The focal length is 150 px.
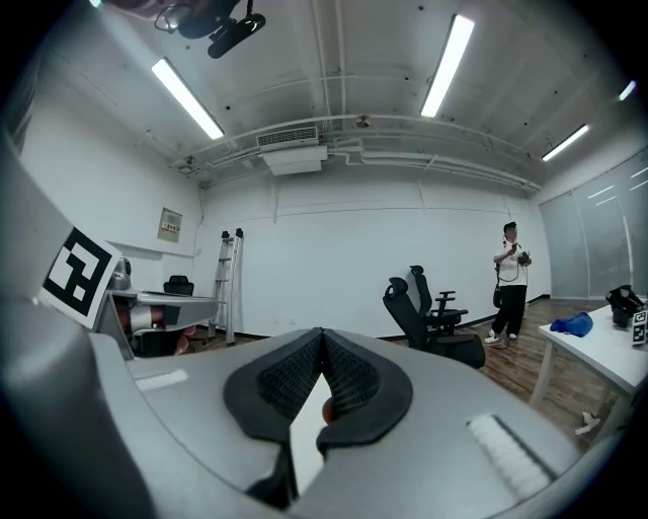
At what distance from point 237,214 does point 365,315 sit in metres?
7.787

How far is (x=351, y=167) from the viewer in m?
6.385

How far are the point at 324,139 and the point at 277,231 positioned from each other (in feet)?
14.322

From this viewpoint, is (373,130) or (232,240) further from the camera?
(232,240)

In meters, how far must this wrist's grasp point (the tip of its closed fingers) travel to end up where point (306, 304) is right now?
6.461

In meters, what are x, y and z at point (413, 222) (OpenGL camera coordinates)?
(4.105, 1.622, -5.591)

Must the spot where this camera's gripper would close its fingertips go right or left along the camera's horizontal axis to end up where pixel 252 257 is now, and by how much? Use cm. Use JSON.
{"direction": "left", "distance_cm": 286.7}

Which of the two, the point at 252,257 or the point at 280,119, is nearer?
the point at 280,119

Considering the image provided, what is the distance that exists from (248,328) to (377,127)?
10.441m

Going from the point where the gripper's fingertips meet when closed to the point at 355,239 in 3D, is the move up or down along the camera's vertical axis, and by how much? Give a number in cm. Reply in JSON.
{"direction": "up", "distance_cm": 95.3}

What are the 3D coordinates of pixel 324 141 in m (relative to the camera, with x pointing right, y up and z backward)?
(0.438, 4.740, -5.169)

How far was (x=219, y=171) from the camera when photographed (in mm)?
7151

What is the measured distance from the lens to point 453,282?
4996mm

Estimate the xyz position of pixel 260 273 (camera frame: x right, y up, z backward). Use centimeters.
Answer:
(-241.7, -50.9, -690.1)

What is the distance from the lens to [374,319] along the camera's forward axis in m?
5.648

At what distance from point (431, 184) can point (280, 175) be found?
7177mm

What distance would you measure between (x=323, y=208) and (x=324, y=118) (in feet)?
11.375

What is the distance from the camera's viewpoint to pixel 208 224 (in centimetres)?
784.7

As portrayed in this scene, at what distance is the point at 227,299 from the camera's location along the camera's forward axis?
6.263 meters

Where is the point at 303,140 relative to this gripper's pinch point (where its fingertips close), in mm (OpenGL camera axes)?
(-356, 4440, -4625)

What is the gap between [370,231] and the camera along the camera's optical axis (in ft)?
19.597

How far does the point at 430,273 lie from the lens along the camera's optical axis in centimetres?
526.5

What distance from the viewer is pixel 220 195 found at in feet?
25.863

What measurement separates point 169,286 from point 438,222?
12607 mm
